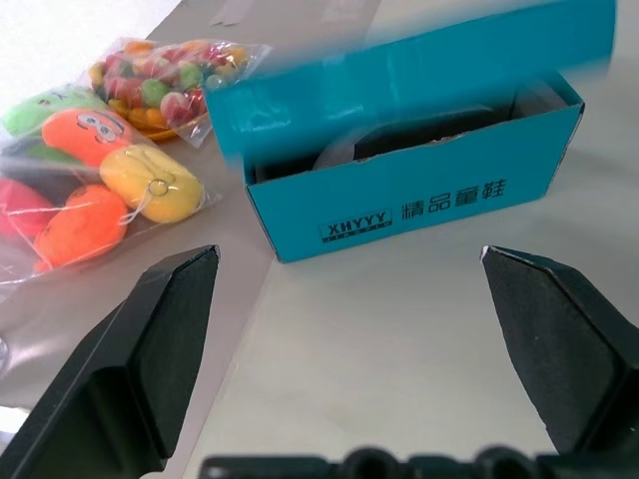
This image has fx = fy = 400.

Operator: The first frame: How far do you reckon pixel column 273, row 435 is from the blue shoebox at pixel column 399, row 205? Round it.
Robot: 16 cm
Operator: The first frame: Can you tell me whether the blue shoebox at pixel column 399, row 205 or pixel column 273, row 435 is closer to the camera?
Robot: Pixel column 273, row 435
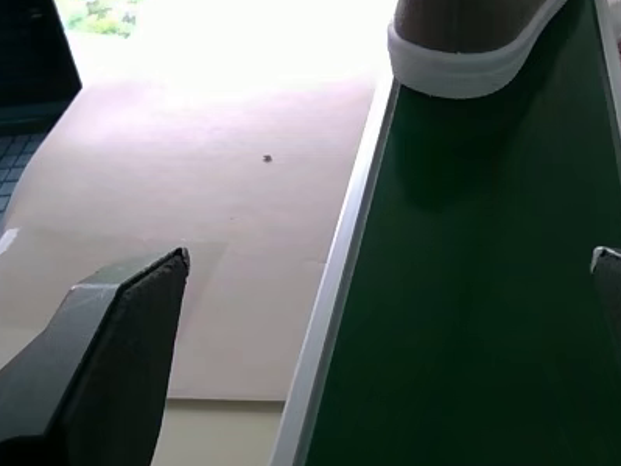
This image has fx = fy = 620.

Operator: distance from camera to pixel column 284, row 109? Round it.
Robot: 40 cm
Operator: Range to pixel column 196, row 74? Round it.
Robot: 46 cm
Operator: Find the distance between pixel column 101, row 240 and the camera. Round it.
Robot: 33 cm
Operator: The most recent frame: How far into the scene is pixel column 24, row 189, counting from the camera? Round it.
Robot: 38 cm
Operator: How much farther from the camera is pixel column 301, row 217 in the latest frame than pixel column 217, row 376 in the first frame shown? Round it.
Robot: 6 cm
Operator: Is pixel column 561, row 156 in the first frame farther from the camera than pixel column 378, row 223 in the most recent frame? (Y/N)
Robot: Y
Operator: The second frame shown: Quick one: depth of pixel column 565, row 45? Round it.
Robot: 25 cm
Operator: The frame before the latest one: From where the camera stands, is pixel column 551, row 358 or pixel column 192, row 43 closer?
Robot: Pixel column 551, row 358
